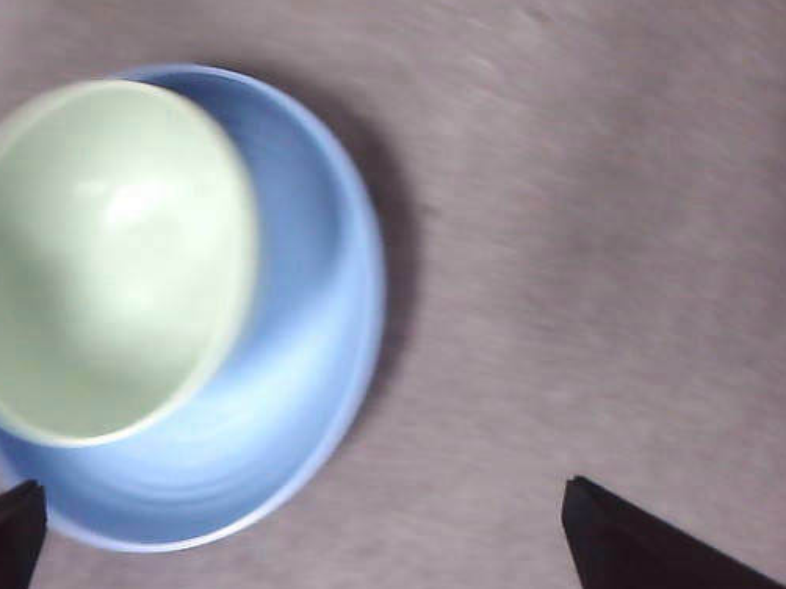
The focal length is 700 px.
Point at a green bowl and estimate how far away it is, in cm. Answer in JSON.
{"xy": [97, 256], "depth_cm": 32.7}
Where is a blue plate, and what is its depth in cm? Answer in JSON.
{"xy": [185, 483], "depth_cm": 30.1}
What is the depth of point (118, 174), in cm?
32.0
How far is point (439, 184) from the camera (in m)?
0.282
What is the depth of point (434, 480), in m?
0.274
